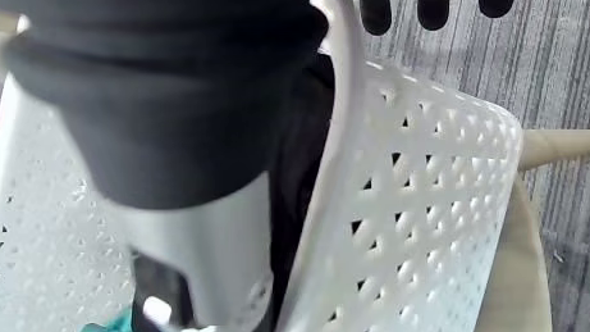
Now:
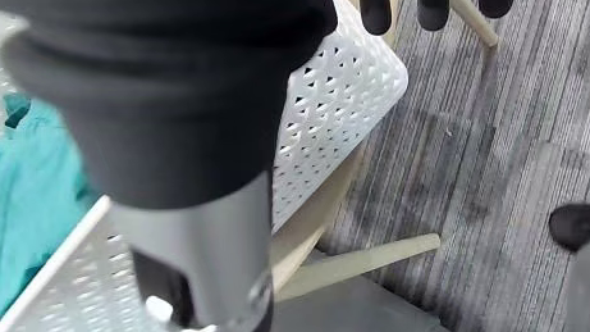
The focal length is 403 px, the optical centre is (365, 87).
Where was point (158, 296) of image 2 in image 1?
on the gripper
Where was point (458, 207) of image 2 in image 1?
out of view
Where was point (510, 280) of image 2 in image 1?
out of view
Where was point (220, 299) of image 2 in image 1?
on the gripper
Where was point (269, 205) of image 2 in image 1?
on the gripper
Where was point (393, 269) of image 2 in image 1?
out of view
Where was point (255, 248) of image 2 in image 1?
on the gripper
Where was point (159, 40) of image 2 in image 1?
on the gripper
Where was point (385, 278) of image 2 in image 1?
out of view
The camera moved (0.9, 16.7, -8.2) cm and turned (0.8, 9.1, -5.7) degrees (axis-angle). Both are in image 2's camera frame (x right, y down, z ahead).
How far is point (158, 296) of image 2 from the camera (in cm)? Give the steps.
In image 1: it moves with the camera, so can't triangulate
Depth ≈ 7.1 cm
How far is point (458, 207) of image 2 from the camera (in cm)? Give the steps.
In image 1: out of view, so can't triangulate
Depth ≈ 58.5 cm
